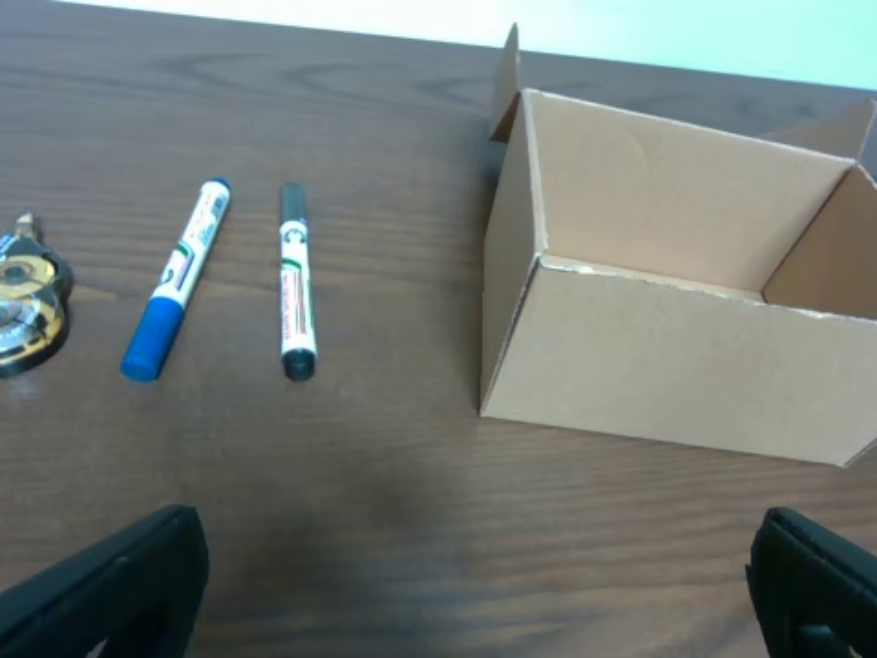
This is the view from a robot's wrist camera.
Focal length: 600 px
Q: Measure how far the box near <728, 311> is from the gripper's fingertips. [centimeters] Reply in plain English.
A: About 16.4 centimeters straight-line.
Q: Is the marker near <163, 317> left or right of the robot hand? Reply in plain English.
A: Pretty sure it's left.
Q: What's the remaining forward stroke to the marker near <163, 317>, in centimeters? Reply in plain English.
A: Close to 16.9 centimeters.
